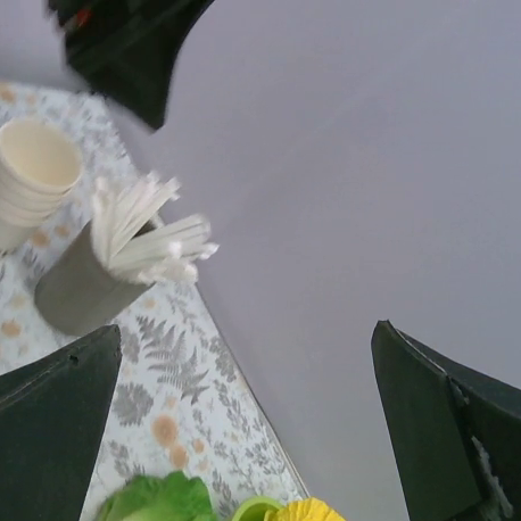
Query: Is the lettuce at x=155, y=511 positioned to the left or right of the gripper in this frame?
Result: left
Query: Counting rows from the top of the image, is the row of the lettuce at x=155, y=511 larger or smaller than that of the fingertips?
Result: larger
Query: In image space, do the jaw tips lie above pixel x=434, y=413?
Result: yes
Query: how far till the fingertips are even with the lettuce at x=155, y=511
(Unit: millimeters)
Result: 32
